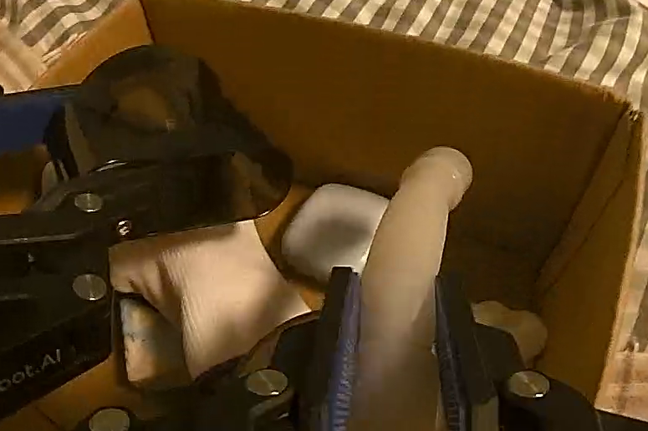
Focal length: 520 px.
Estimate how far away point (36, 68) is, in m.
0.239
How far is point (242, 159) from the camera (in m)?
0.154
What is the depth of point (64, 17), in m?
0.265
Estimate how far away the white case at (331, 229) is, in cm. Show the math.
Real size: about 4.8 cm
Endpoints: (311, 280), (349, 185)
Apparent size = sqrt((349 - 311)^2 + (280 - 185)^2) = 102 px
Depth = focal length * real size / apparent size = 520 * 4.8 / 102 = 24.5 cm
